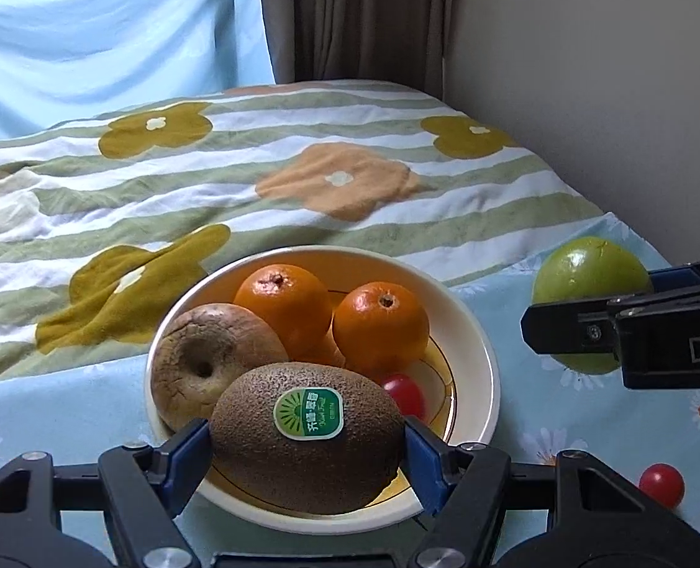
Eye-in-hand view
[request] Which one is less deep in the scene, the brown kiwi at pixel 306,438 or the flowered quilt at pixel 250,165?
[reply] brown kiwi
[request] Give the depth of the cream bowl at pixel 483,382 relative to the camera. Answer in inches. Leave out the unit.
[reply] 10.1
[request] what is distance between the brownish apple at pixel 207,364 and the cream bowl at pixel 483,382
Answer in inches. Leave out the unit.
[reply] 6.0
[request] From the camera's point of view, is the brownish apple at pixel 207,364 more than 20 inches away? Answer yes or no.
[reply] no
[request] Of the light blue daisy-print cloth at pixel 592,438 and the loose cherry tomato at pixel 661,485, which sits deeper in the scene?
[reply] light blue daisy-print cloth
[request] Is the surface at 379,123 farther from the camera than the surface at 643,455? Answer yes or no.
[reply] yes
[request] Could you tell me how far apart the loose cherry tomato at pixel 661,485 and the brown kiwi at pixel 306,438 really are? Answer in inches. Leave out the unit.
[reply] 9.2
